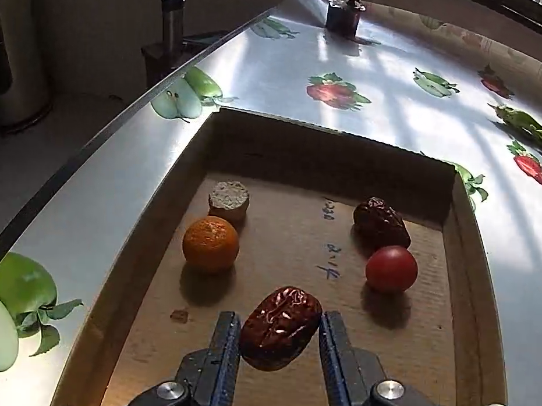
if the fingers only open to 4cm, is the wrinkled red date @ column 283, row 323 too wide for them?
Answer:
no
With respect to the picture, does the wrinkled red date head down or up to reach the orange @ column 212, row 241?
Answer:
up
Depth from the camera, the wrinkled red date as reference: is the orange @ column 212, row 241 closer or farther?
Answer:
farther
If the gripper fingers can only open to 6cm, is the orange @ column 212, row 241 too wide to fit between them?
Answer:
no
